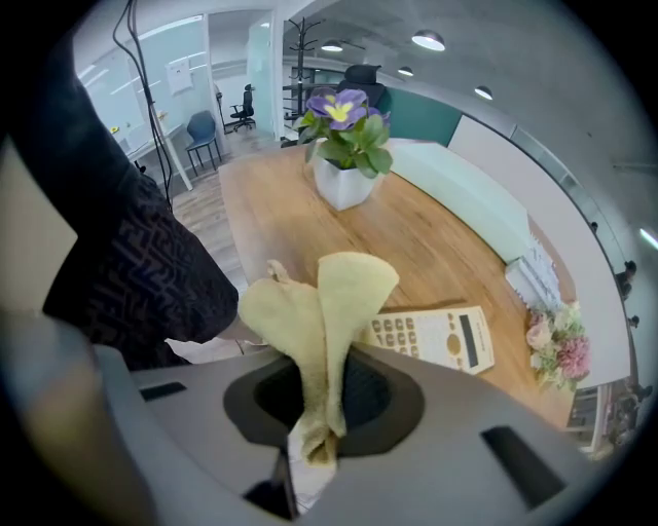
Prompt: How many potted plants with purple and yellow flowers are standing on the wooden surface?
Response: One potted plant.

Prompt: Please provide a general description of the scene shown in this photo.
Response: The photo shows an indoor office setting viewed through a wide-angle lens, with a gripper in the foreground near a pale yellow cloth-like item. A wooden desk holds flowers and several other items, while chairs and glass partitions are visible in the background. A person in dark clothing is partly visible on the left.

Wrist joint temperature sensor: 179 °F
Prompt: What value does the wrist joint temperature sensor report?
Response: The wrist joint temperature sensor reports 179 °F.

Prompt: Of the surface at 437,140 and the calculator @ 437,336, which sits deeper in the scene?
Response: surface at 437,140

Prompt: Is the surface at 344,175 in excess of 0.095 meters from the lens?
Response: yes

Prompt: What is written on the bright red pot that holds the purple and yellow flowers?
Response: The pot holding those flowers is white rather than red, and no writing is visible on it.

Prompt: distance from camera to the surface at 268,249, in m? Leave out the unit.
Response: 0.173

